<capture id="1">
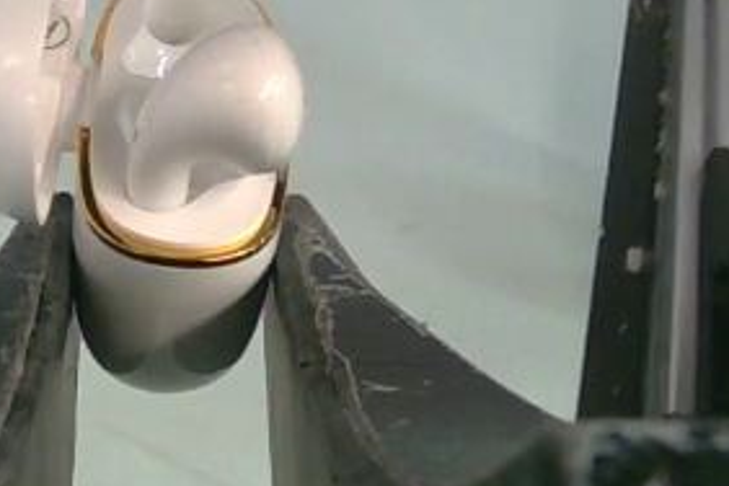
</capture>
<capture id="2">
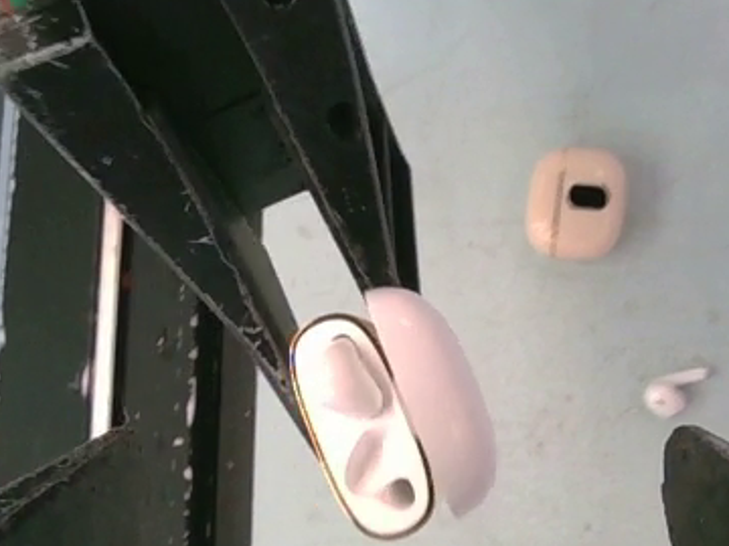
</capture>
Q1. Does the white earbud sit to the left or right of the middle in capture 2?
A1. right

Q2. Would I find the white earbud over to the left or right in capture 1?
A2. left

